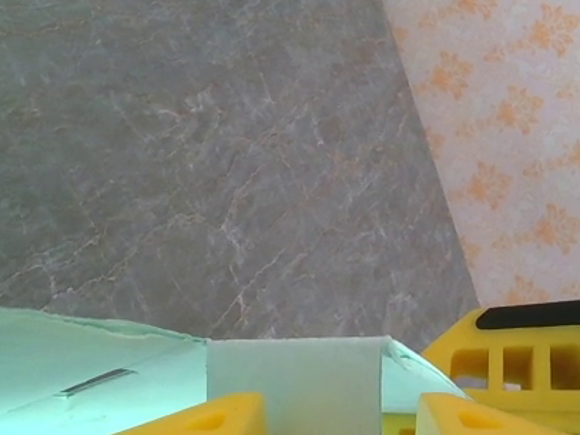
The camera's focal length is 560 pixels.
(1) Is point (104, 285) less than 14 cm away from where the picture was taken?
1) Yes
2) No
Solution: 2
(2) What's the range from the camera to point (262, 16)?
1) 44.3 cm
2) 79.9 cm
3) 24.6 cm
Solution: 1
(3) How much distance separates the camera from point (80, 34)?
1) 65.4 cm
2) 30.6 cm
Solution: 2
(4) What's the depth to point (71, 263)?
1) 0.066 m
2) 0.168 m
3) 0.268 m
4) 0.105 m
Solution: 3
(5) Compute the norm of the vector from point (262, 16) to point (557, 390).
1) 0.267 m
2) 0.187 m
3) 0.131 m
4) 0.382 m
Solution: 4
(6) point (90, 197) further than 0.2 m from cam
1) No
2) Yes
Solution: 2
